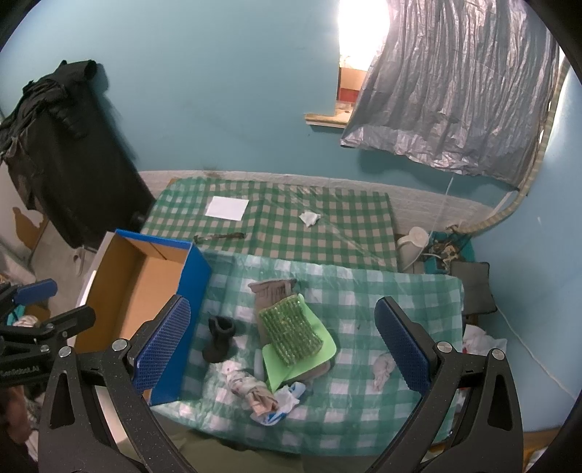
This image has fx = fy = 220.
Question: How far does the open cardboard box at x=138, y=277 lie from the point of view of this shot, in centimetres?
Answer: It's about 46 cm away.

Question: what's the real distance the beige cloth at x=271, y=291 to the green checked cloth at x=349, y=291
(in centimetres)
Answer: 17 cm or so.

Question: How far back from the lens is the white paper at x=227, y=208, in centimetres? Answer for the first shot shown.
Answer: 100 cm from the camera.

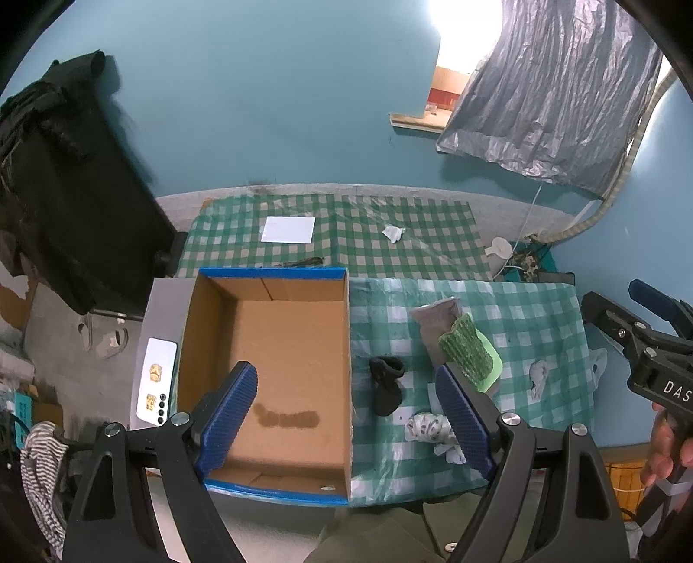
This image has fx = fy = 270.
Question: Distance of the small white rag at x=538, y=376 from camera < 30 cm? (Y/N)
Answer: N

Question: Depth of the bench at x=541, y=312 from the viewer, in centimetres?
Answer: I'd say 47 cm.

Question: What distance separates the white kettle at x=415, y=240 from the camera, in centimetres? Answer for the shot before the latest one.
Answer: Its depth is about 98 cm.

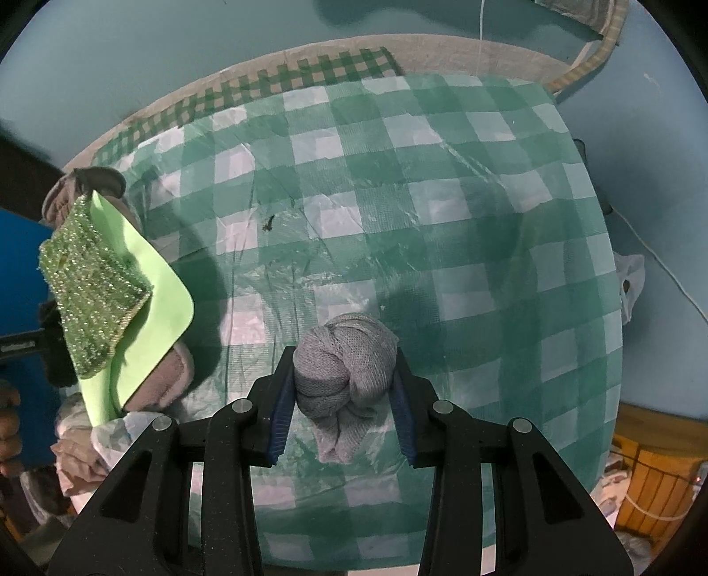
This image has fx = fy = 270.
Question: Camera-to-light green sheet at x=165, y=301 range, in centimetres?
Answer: 14 cm, roughly.

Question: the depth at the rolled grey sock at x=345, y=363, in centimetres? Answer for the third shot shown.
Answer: About 11 cm.

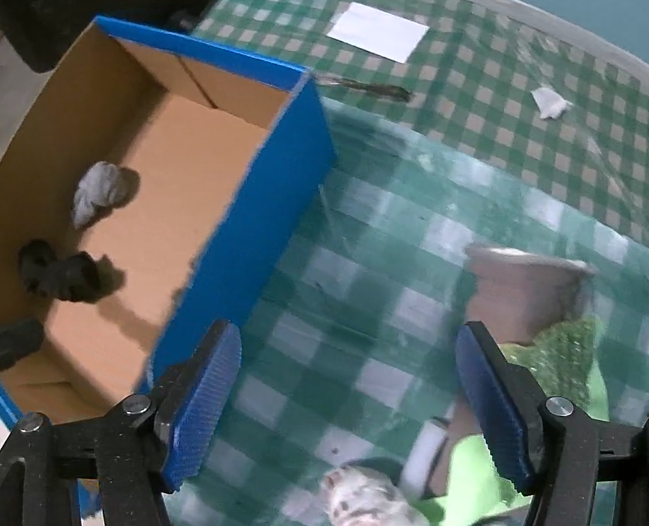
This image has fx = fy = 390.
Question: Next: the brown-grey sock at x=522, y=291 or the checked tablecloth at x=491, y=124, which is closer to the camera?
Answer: The brown-grey sock is in front.

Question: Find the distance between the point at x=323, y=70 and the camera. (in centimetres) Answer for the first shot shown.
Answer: That's 57 cm.

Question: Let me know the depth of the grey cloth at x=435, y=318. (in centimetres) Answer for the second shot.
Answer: 39 cm, roughly.

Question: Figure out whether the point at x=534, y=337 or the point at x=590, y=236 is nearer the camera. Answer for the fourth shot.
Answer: Should be the point at x=534, y=337.

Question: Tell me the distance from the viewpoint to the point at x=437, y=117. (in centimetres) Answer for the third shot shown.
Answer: Depth: 17 cm.

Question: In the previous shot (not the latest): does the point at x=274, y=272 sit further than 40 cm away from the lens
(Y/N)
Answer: N

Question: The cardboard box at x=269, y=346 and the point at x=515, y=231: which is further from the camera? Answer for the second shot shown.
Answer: Probably the point at x=515, y=231.

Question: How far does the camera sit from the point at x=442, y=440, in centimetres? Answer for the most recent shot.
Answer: Depth: 24 cm.

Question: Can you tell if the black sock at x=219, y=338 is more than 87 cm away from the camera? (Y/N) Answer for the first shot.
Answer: N

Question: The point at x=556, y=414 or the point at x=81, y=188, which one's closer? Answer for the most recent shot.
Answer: That's the point at x=556, y=414.

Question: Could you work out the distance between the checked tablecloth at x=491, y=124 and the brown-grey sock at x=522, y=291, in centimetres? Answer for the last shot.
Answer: My estimate is 53 cm.

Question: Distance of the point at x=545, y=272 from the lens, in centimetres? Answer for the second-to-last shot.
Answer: That's 14 cm.

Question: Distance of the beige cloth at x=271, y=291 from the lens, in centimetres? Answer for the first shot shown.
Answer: That's 38 cm.

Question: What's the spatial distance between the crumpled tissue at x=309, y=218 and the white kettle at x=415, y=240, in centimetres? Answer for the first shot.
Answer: Best guess: 56 cm.

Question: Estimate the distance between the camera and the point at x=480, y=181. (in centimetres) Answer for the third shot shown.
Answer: Roughly 16 cm from the viewpoint.

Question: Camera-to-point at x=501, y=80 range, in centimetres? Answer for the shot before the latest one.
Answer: 16 cm from the camera.

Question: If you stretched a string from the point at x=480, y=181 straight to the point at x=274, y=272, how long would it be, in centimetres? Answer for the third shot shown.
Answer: roughly 15 cm

